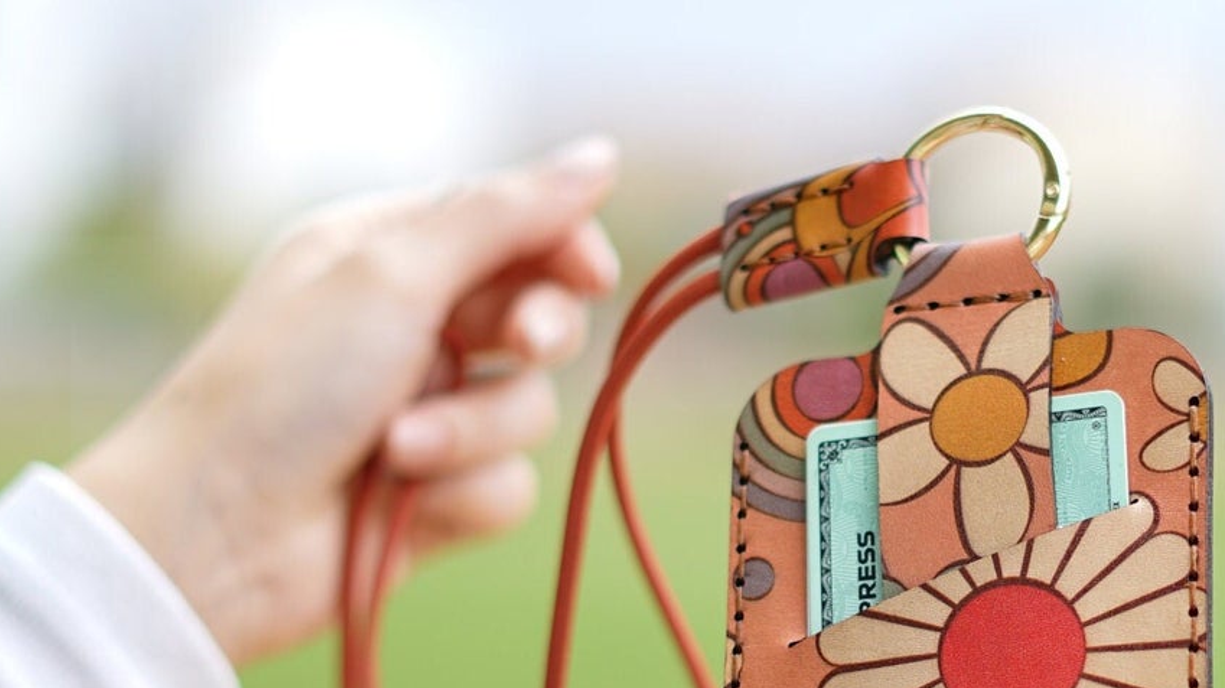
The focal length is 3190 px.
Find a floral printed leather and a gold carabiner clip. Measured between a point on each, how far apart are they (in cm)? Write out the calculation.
Floral printed leather: pixel (963, 649), depth ≈ 49.1 cm
Gold carabiner clip: pixel (1026, 137), depth ≈ 53.2 cm
Gap across the image ≈ 8.5 cm
Depth gap = 53.2 - 49.1 = 4.1 cm
Straight-line distance = √(gap across the image² + depth gap²) = √(8.5² + 4.1²) = 9.4 cm
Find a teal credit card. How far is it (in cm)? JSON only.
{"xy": [856, 495], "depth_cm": 51.6}
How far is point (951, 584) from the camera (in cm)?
49.6
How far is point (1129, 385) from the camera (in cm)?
49.7
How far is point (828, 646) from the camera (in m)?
0.502
